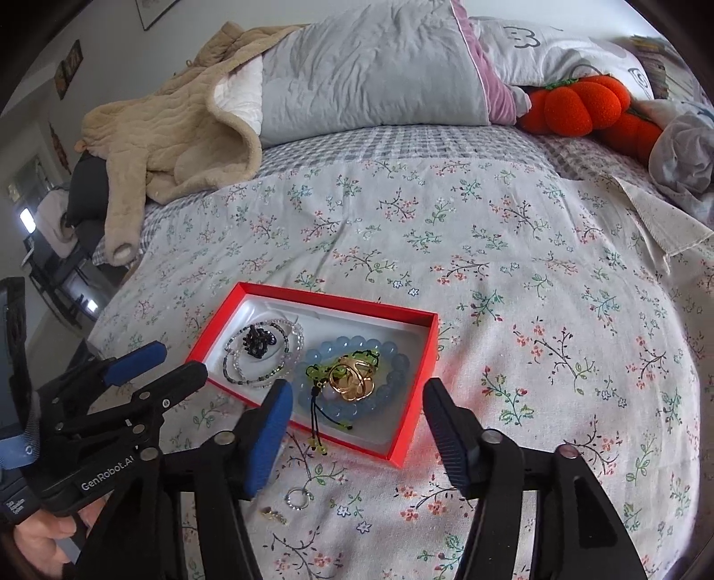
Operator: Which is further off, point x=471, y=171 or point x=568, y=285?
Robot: point x=471, y=171
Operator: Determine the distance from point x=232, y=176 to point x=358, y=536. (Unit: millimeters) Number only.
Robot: 568
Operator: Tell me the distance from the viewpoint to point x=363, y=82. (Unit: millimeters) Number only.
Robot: 455
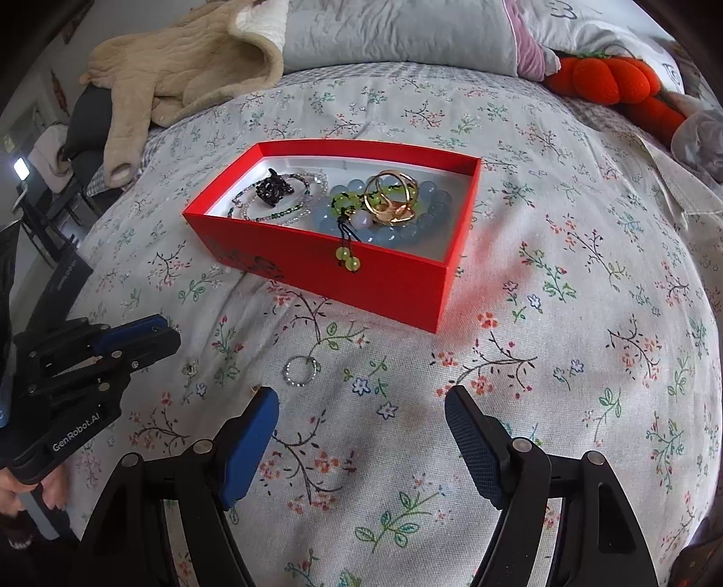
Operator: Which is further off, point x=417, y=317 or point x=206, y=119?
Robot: point x=206, y=119
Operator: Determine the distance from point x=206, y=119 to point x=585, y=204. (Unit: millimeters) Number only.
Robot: 631
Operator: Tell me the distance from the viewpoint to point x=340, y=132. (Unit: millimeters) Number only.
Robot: 310
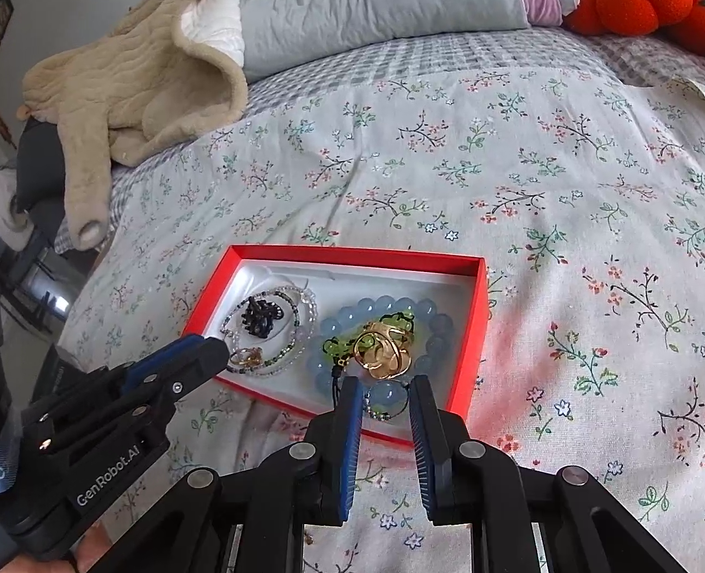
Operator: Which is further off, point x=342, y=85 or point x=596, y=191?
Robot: point x=342, y=85
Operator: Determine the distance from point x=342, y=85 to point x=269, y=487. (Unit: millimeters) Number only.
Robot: 461
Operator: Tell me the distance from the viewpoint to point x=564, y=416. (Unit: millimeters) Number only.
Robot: 139
